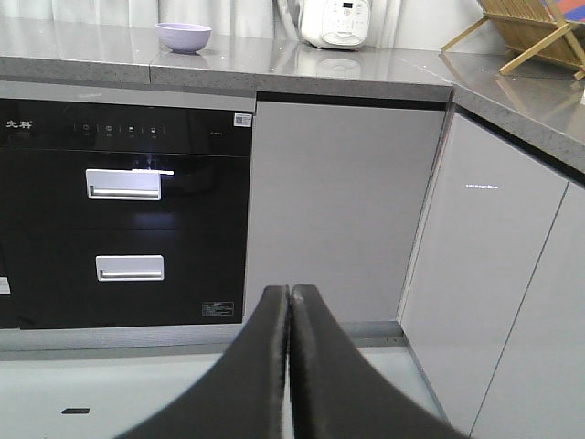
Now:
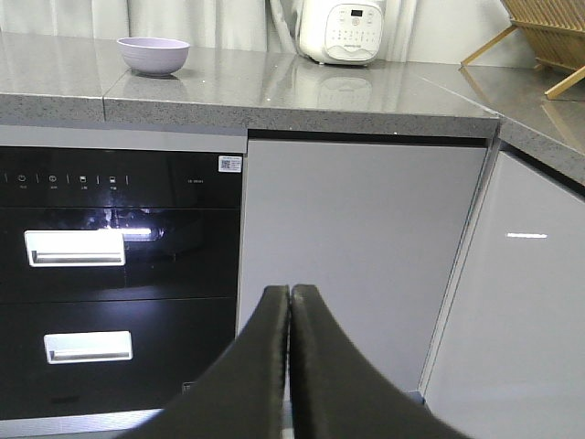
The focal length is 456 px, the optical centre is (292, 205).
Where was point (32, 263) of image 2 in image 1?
[90, 196]
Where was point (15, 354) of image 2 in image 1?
[72, 272]
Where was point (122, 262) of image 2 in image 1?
[159, 198]
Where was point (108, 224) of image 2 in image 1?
[149, 166]
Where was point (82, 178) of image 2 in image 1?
[131, 129]
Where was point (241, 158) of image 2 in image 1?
[251, 115]
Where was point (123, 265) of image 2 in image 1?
[159, 200]
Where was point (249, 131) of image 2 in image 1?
[258, 93]
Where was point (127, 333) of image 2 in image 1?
[160, 257]
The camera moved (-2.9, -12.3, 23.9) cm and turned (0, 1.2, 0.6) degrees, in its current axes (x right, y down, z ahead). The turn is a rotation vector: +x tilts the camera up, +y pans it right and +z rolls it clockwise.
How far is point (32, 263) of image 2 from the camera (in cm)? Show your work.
Match in image 1: (90, 196)
Lens distortion: small
With the camera's turn undone = (90, 196) rotated by (0, -1.2, -0.6) degrees = (78, 198)
Disparity in y = 198 - 263 = -65 px
Pixels from centre = 198 - 205 = -7 px
Depth = (focal length * move down - pixels from centre * move ahead) / disparity = (456 * (-12.3) - (-7) * 23.9) / (-65) = (-5608.8 - (-167.3)) / (-65) = -5441.5 / (-65) = 83.7 cm
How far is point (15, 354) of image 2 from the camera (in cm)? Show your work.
Match in image 1: (72, 272)
Lens distortion: small
With the camera's turn undone = (72, 272) rotated by (0, -1.2, -0.6) degrees = (61, 275)
Disparity in y = 275 - 354 = -79 px
Pixels from centre = 275 - 205 = 70 px
Depth = (focal length * move down - pixels from centre * move ahead) / disparity = (456 * (-12.3) - 70 * 23.9) / (-79) = (-5608.8 - 1673) / (-79) = -7281.8 / (-79) = 92.2 cm
